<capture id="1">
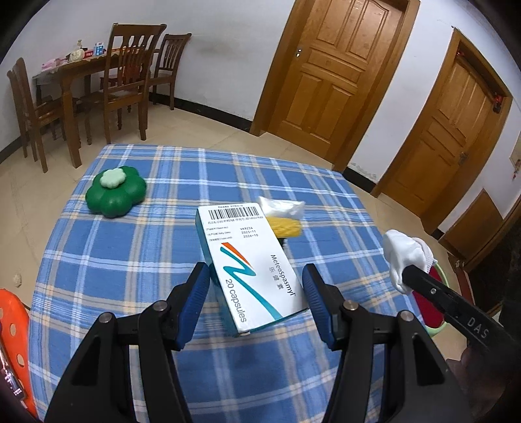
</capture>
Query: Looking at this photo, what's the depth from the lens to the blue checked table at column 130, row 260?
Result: It's 187mm away.
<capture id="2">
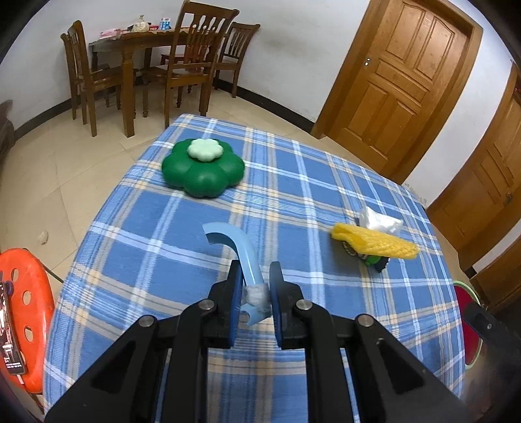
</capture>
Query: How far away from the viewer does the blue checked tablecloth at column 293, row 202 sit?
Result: Roughly 240mm from the viewpoint.
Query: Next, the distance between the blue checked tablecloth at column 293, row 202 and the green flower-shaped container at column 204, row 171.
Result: 111mm or so.
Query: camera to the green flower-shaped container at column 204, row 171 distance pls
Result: The depth is 195mm.
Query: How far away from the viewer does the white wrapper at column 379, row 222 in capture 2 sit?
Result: Somewhere near 226mm.
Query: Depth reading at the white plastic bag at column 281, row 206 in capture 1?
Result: About 281mm.
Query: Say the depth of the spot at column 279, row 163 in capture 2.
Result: It's roughly 286mm from the lens.
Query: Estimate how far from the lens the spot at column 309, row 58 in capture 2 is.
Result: Looks like 1343mm.
